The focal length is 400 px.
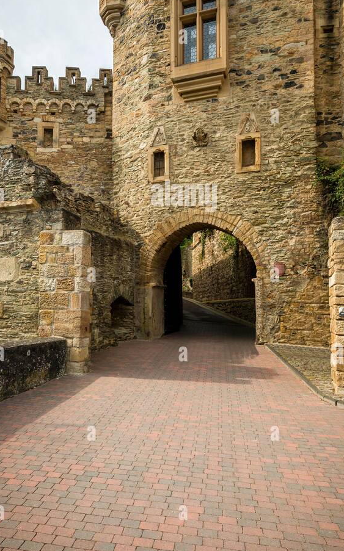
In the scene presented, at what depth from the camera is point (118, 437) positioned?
4.40 metres

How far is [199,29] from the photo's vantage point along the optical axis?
1086 centimetres

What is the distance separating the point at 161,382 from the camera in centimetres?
665

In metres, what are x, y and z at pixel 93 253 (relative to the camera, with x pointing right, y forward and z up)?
(-1.75, 8.99, 0.52)

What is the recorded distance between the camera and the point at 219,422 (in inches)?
191

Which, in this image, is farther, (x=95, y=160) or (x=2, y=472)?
(x=95, y=160)

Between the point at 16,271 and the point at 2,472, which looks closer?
the point at 2,472

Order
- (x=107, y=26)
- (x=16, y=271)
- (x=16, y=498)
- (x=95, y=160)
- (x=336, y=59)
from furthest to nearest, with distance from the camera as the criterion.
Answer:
(x=95, y=160) → (x=107, y=26) → (x=336, y=59) → (x=16, y=271) → (x=16, y=498)

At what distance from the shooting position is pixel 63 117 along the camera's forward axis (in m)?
16.9

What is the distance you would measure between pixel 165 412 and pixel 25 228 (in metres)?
4.31

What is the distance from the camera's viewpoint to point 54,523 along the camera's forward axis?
2.92 meters

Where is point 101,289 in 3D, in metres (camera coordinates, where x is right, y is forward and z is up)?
(-1.65, 9.50, -0.29)

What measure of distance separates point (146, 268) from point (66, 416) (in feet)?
23.3

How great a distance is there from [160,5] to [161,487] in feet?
43.0

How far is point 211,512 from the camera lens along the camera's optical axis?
10.1 feet

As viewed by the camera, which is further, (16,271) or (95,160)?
(95,160)

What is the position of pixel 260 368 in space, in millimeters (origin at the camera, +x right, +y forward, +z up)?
(1661, 7712, -1710)

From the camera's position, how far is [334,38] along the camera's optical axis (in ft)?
33.0

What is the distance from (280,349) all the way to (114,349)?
156 inches

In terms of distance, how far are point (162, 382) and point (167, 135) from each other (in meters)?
7.75

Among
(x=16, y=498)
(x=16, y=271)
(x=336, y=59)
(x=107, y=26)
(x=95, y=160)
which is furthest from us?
(x=95, y=160)

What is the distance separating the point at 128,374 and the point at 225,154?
6.80 metres

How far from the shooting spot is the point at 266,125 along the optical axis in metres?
10.6
